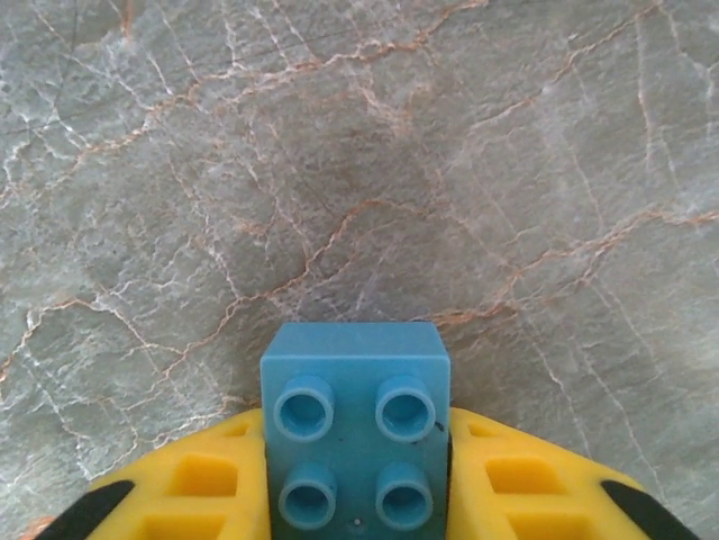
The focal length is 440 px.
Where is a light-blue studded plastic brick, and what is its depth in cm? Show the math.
Pixel: (355, 393)
Endpoints: (265, 431), (447, 431)
Size in pixels = 447 − 265 = 182 px
Physical size ≈ 3.1 cm
Depth = focal length × physical size ÷ size in pixels = 440 × 3.1 ÷ 182 = 7.5 cm
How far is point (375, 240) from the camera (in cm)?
8.8
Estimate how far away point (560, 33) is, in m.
0.080
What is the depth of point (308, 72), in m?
0.082
